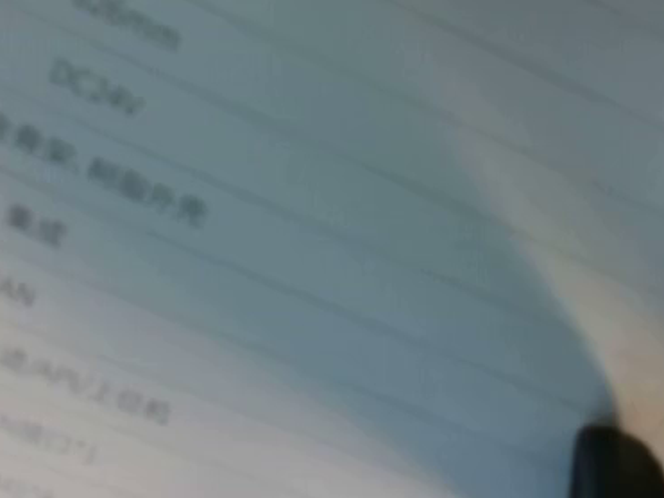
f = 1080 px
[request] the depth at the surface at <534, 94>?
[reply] roughly 0.115 meters
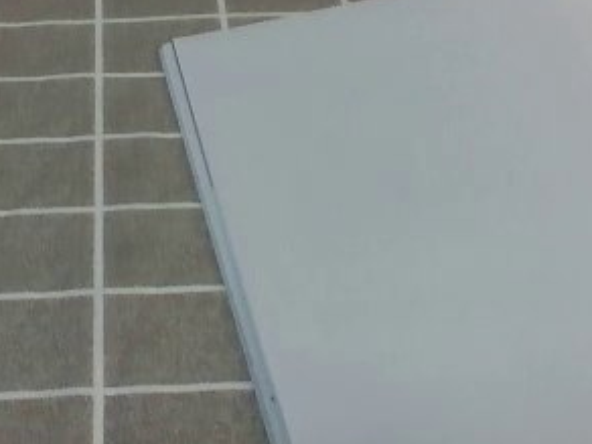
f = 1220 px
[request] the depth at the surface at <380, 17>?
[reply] roughly 0.469 meters
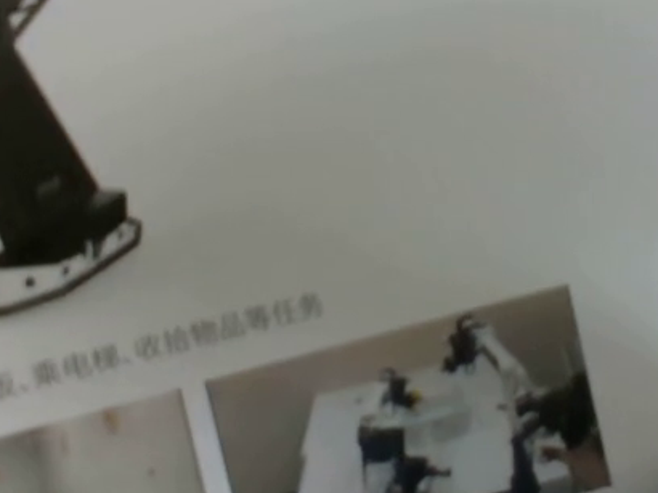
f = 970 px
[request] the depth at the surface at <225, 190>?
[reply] roughly 0.117 meters
